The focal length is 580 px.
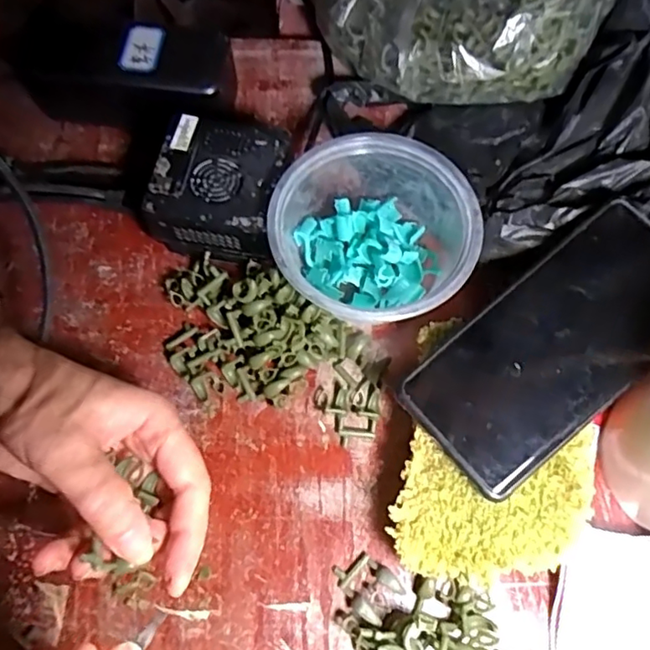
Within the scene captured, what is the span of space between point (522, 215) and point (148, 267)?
233 millimetres

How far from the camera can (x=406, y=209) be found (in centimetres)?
37.5

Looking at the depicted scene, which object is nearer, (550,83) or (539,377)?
(539,377)

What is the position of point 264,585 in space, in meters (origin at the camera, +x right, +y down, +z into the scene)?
(-0.032, 0.139, 0.309)

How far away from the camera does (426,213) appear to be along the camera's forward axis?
0.365m

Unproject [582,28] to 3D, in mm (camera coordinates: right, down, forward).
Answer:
(153, -176, 344)

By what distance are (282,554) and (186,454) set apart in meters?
0.085

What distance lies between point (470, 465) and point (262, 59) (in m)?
0.334

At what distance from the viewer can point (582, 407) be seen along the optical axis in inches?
11.23

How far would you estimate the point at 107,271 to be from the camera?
37.5 centimetres

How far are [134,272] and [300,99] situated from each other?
0.178 metres

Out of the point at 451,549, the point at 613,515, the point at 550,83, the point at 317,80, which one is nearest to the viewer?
the point at 451,549

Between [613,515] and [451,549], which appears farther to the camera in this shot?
[613,515]

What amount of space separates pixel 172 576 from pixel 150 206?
20.0 cm

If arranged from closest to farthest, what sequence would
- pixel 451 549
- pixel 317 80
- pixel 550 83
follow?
1. pixel 451 549
2. pixel 550 83
3. pixel 317 80

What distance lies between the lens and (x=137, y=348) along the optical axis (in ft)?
1.167

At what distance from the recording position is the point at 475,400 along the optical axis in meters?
0.293

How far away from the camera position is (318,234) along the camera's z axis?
354 millimetres

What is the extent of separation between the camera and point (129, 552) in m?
0.246

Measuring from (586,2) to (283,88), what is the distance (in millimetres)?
207

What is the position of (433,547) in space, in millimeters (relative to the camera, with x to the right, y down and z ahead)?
(54, 111, 289)

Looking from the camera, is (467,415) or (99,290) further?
(99,290)

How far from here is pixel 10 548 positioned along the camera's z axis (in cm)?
31.4
